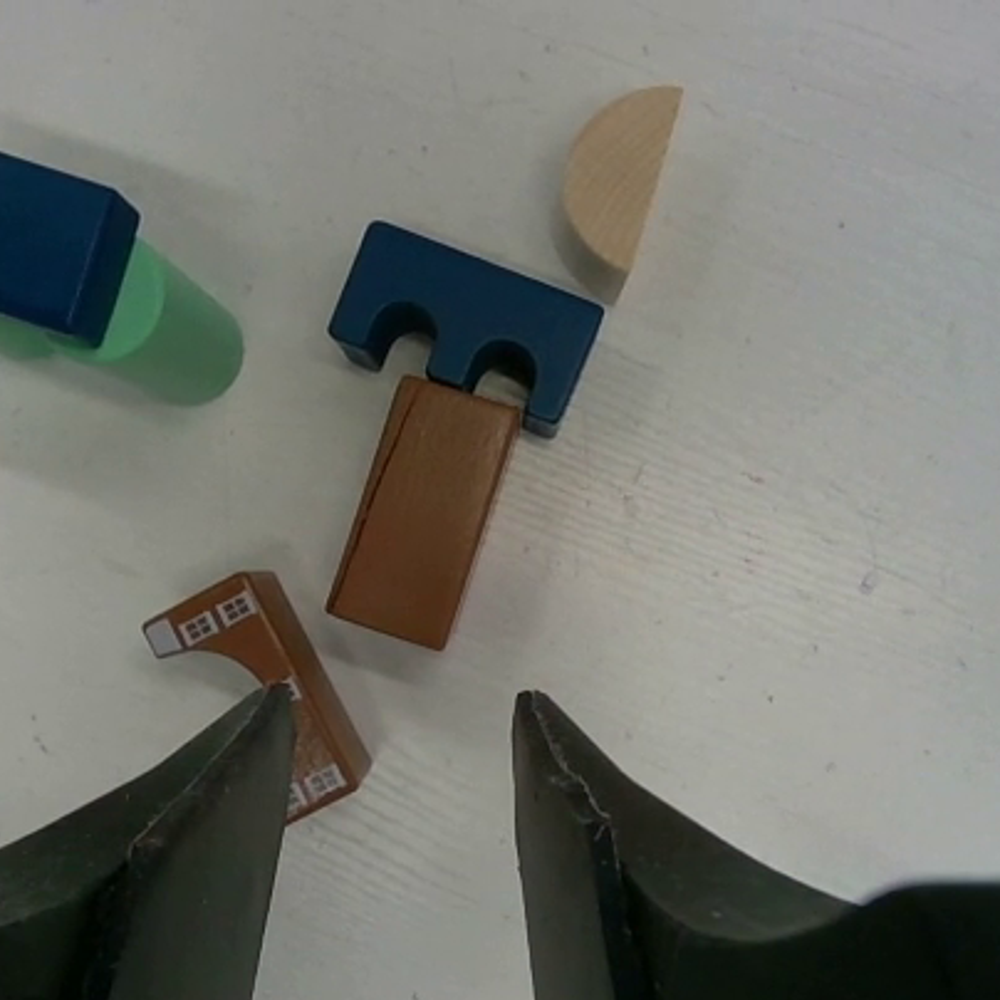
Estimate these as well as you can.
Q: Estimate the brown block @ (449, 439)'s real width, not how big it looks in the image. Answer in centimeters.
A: 2.9 cm
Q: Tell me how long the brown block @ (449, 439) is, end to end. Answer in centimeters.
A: 5.9 cm
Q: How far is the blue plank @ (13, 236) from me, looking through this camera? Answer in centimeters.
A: 18.6 cm
